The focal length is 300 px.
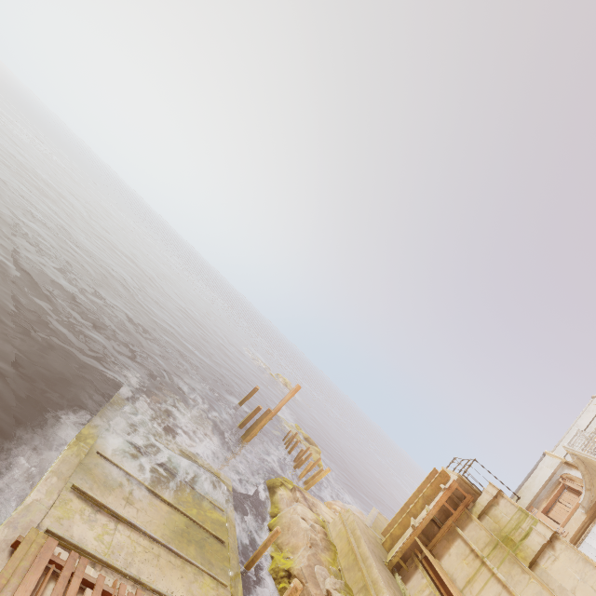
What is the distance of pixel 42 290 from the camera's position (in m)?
17.4

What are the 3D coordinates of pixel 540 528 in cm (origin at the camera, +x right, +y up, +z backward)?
(853, -810, -1048)

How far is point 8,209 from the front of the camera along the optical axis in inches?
912

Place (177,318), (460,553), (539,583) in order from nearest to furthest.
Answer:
(539,583), (460,553), (177,318)

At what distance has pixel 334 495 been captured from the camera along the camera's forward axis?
95.6 ft

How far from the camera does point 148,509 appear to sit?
31.2ft

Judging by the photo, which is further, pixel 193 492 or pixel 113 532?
pixel 193 492

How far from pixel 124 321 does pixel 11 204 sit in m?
14.0

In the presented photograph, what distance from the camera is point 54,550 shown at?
646cm

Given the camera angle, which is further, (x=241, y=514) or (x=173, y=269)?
(x=173, y=269)

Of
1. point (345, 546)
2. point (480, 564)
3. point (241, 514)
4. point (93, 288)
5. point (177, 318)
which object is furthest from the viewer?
point (177, 318)

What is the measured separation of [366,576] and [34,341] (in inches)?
672

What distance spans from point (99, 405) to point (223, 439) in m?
9.30

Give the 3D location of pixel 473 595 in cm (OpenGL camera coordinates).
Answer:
(619, -1048, -1050)

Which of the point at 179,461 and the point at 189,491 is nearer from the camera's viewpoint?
the point at 189,491

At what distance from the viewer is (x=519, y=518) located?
37.1 ft

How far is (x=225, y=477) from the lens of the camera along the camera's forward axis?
14922 mm

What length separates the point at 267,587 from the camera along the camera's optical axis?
11.4 metres

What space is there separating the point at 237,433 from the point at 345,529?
1107cm

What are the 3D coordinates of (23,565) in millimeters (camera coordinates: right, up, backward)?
(-5177, -5054, -5625)

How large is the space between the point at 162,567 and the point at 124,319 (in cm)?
1912

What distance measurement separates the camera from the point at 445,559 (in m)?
12.1

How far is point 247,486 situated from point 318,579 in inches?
290
